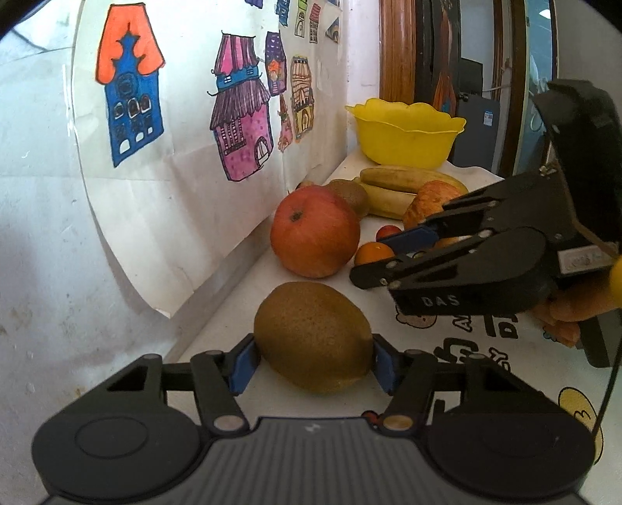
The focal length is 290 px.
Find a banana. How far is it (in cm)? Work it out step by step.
Position in the image: (389, 204)
Edges: (376, 215), (384, 188)
Size in pixels = √((384 - 376)² + (215 - 188)²) = 28 px
True size ≈ 3.2 cm
Depth = focal length × true size / size in pixels = 290 × 3.2 / 28 = 33.1 cm
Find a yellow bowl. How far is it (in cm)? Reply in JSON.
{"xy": [415, 135], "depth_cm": 39.0}
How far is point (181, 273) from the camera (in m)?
0.135
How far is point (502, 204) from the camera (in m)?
0.144
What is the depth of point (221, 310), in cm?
19.5
